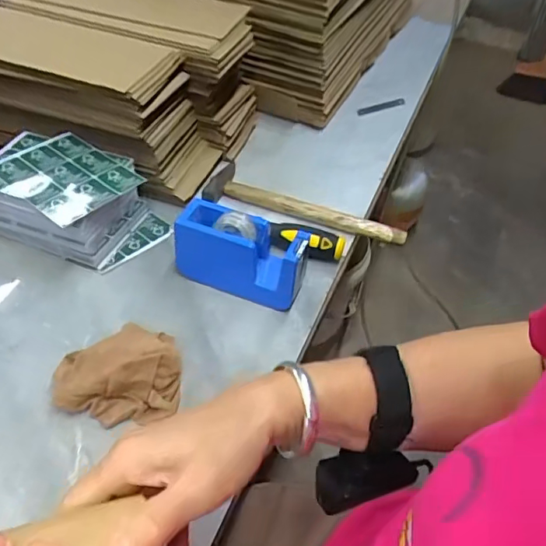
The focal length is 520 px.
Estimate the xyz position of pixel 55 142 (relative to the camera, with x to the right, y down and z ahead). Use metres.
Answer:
(-0.243, -0.145, 0.578)

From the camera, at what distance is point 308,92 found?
741 mm

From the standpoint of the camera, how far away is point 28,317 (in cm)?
51.0

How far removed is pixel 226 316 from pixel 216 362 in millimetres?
52

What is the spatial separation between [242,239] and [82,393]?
19.5 centimetres

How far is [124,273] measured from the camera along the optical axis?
1.803ft

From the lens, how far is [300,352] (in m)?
0.509

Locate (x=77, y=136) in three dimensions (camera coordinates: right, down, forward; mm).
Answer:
(-223, -155, 590)

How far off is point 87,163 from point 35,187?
0.196 ft

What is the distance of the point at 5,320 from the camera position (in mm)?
507

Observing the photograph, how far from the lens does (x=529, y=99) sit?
2.094 meters

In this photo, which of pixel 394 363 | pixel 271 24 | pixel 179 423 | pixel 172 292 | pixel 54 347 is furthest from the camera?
pixel 271 24

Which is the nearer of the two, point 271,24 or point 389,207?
point 271,24

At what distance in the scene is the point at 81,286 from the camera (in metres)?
0.535

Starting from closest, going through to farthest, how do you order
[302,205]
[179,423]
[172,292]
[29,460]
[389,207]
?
[179,423], [29,460], [172,292], [302,205], [389,207]

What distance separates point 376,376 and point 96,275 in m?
0.340

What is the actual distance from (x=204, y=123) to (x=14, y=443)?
0.425m

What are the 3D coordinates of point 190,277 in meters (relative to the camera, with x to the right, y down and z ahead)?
(-0.087, 0.005, 0.551)

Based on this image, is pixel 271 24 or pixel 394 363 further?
pixel 271 24

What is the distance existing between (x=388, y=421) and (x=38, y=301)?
373 mm

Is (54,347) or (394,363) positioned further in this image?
(54,347)

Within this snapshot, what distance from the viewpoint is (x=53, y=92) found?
549 mm

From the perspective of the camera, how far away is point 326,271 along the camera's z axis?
57.2cm
